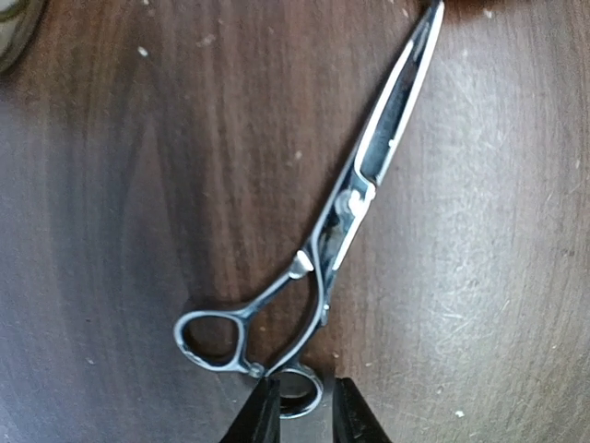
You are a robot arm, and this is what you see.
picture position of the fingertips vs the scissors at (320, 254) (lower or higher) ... Lower.
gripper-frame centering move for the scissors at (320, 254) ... Right by 4 mm; up by 42 mm.
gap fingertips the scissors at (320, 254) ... 46 mm.
